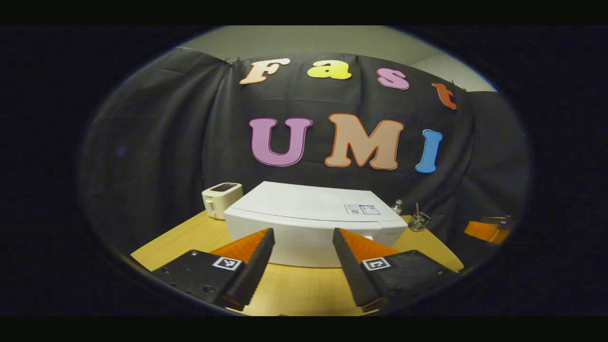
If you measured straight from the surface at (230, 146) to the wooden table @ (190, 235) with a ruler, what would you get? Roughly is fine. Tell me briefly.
Approximately 22 inches.

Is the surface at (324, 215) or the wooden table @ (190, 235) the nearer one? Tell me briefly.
Going with the surface at (324, 215).

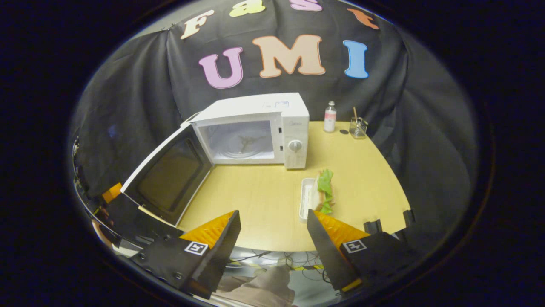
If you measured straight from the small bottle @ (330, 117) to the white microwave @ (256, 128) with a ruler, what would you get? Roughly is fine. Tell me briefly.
Approximately 16 inches.

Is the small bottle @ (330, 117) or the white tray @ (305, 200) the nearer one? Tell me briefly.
Going with the white tray.

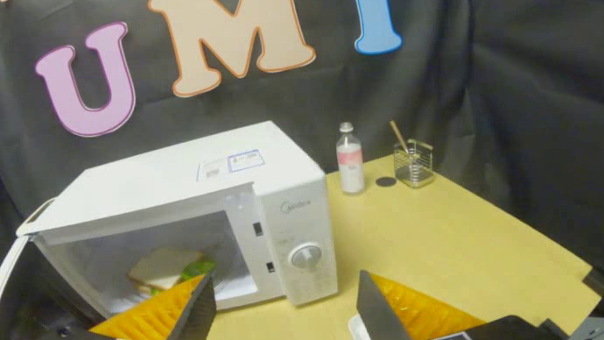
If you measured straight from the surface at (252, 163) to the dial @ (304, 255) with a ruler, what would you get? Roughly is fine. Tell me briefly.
Approximately 6 inches.

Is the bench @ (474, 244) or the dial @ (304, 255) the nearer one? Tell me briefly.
Going with the dial.

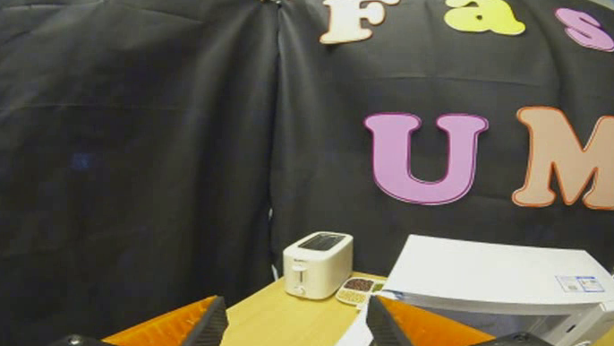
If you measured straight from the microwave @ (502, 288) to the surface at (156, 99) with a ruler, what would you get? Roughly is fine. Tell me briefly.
Approximately 31 inches.

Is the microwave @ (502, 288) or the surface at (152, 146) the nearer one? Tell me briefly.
Going with the microwave @ (502, 288).

